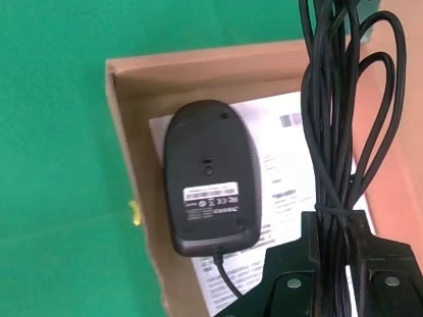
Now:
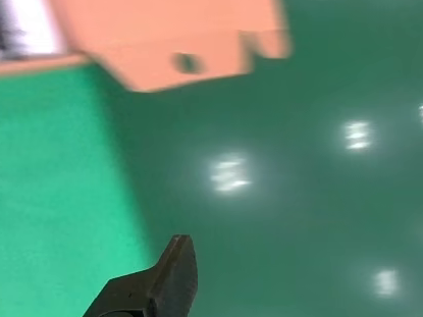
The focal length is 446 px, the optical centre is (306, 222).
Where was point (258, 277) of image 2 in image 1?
out of view
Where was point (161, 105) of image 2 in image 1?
out of view
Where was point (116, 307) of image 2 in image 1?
on the gripper
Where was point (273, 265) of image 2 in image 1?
out of view
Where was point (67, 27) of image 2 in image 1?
out of view
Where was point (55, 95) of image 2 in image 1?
out of view
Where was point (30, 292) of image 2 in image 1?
out of view
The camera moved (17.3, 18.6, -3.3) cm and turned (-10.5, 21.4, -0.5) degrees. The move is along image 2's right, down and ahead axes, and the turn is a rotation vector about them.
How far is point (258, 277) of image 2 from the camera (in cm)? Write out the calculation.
Same point in image 1: out of view, so can't triangulate
Estimated depth ≈ 56.7 cm
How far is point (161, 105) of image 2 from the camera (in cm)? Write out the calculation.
Same point in image 1: out of view, so can't triangulate
Estimated depth ≈ 47.2 cm
